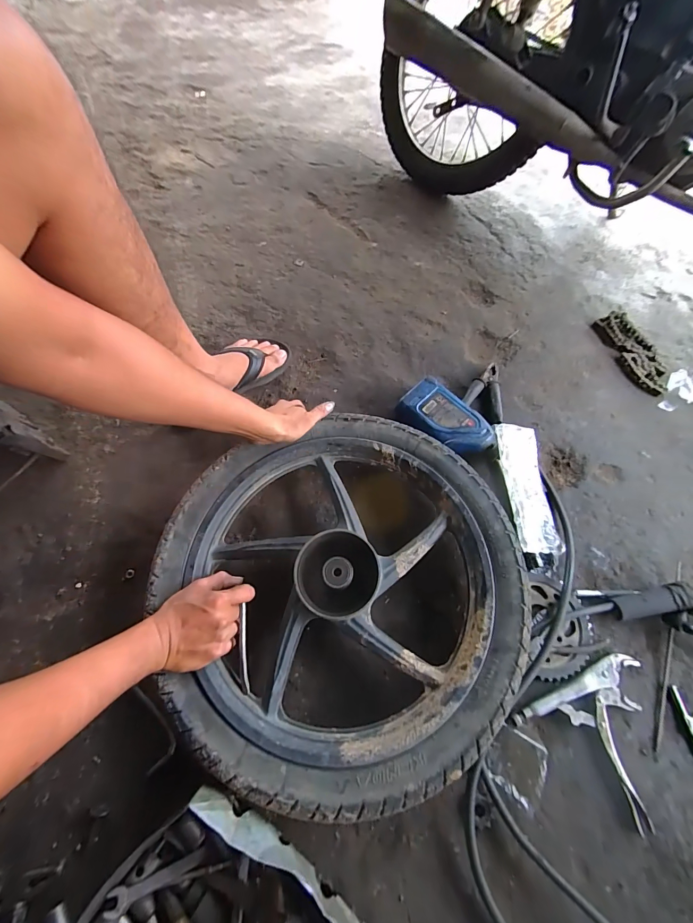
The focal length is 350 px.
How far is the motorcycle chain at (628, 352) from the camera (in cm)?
83.6
